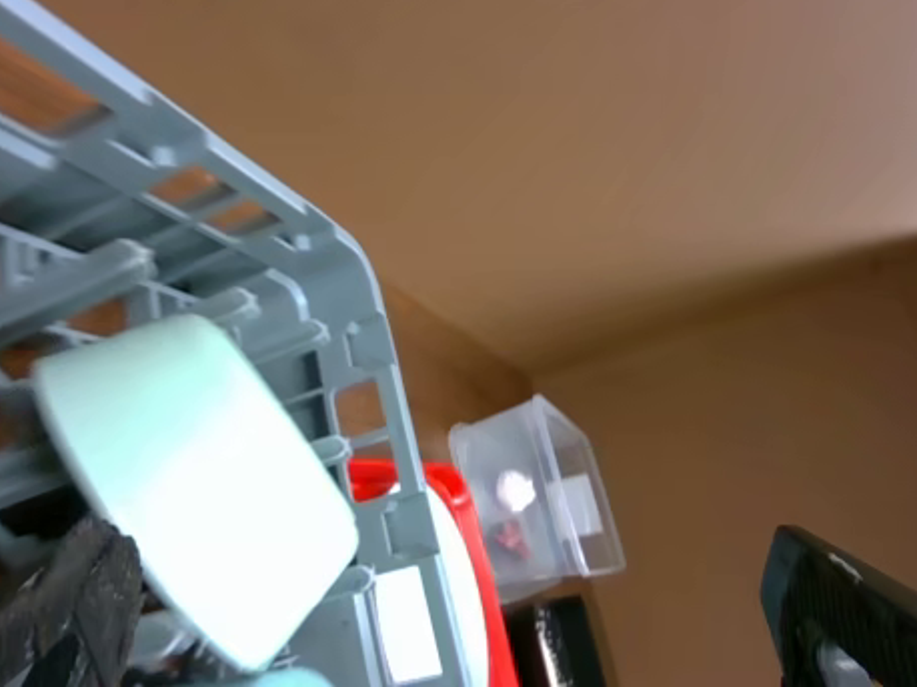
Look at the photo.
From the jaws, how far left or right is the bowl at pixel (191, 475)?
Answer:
Left by 64 millimetres.
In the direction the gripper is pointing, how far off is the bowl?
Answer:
~58 millimetres.
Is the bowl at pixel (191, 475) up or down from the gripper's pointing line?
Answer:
Down.
